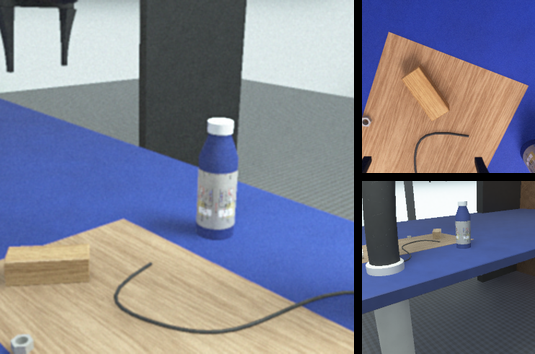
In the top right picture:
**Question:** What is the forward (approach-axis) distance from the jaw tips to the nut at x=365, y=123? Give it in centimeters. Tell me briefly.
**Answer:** Around 21cm forward.

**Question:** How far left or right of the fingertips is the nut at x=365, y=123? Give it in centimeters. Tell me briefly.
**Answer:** 12cm left, more or less.

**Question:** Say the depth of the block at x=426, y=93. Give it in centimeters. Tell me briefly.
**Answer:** 33cm from the camera.

